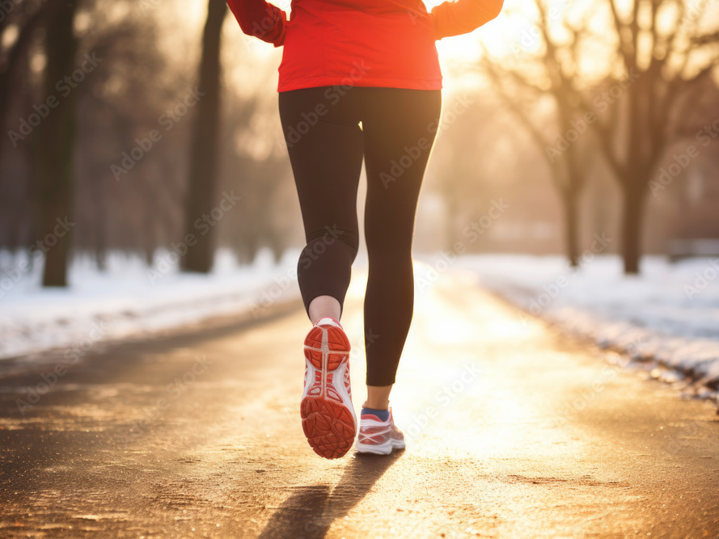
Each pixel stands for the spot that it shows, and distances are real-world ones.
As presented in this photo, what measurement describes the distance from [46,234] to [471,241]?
44.9m

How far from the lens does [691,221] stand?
30.1 m

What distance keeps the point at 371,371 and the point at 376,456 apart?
1.07ft

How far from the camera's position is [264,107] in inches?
1152

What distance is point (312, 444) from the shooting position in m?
2.29

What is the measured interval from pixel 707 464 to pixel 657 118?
15633mm

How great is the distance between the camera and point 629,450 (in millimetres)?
2735

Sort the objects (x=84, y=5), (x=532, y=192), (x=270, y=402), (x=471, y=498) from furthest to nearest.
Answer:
(x=532, y=192), (x=84, y=5), (x=270, y=402), (x=471, y=498)

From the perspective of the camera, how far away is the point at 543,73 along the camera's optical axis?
18.7 meters

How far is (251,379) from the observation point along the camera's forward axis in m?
4.66

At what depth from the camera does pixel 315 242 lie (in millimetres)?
2514

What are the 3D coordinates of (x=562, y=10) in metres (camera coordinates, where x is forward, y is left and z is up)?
(16.84, -4.75, 6.08)

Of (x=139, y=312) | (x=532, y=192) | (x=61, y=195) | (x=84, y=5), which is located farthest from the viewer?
(x=532, y=192)

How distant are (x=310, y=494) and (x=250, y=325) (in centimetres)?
707

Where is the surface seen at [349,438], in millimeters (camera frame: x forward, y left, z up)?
(2239, 30, -524)

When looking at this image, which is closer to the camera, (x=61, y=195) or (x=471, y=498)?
(x=471, y=498)

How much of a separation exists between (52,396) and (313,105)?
8.28 ft

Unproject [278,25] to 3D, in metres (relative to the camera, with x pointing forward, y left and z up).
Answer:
(2.59, 0.29, 0.87)

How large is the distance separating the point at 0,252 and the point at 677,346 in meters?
61.6

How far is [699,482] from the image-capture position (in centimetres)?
230

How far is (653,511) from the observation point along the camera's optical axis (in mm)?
2027

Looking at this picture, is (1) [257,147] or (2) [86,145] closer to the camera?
(2) [86,145]

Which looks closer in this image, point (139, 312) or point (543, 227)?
point (139, 312)
